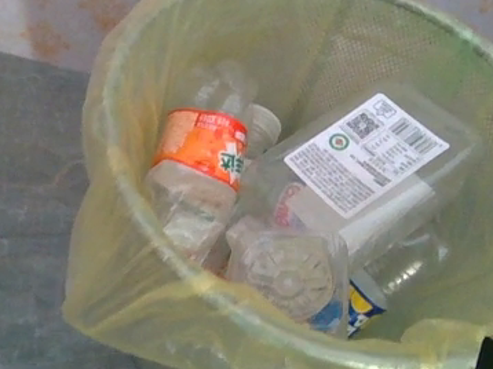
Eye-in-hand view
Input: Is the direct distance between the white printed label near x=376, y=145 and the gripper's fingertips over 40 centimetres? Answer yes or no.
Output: no
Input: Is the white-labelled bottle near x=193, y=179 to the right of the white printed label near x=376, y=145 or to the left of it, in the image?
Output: left
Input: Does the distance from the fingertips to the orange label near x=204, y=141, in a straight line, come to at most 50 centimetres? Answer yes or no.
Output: yes
